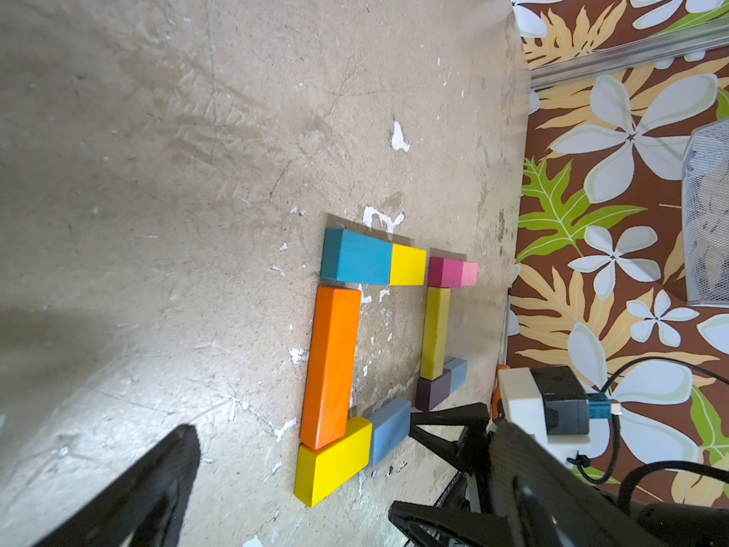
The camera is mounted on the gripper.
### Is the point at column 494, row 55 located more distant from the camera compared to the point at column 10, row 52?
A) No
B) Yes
B)

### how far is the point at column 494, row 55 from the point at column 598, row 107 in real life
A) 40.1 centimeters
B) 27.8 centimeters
A)

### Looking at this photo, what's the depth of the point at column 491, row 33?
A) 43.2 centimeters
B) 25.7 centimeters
A)

